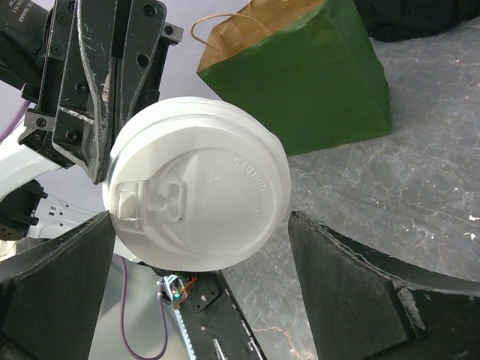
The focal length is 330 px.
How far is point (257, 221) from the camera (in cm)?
14.5
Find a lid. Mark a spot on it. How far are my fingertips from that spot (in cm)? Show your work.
Where the fingertips would meet: pixel (201, 217), depth ≈ 15.0 cm
Lid: pixel (196, 187), depth ≈ 13.7 cm
Forward = object depth - fingertip depth = 13.7 - 15.0 = -1.3 cm
Right of the fingertips ≈ -0.2 cm
Down from the fingertips ≈ -1.4 cm
Straight-line distance = sqrt(forward^2 + right^2 + down^2) = sqrt((-1.3)^2 + (-0.2)^2 + (-1.4)^2) = 1.9 cm
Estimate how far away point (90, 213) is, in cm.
57.1
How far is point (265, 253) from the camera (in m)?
0.594
